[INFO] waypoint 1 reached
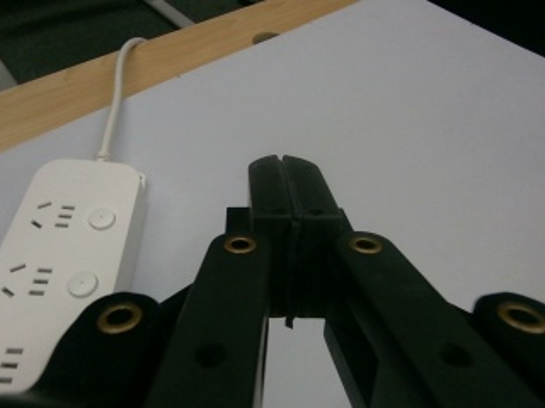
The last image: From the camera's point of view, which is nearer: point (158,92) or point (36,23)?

point (158,92)

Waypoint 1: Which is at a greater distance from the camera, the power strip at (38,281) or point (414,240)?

point (414,240)

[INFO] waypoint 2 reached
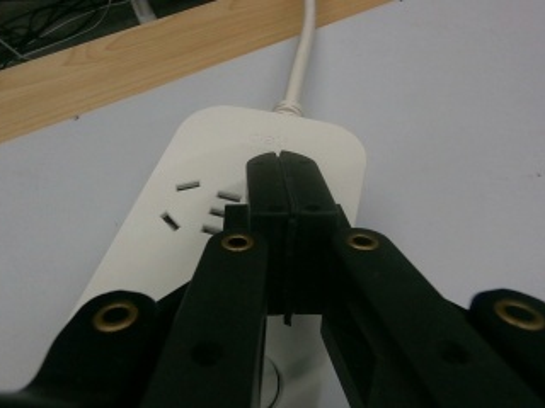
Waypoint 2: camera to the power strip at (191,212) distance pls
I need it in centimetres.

11.1

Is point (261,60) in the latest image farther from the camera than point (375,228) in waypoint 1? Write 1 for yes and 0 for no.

0

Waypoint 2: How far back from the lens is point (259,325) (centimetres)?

5.7

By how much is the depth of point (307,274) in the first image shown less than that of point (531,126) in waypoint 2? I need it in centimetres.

8.9

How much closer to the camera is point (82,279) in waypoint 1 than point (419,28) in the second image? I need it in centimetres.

3.4

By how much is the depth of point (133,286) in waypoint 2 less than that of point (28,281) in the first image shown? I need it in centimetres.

8.7

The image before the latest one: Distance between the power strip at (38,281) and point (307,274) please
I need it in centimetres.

16.6

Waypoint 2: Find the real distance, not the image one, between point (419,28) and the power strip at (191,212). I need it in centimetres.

19.2

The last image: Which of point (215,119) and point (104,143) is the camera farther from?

point (104,143)

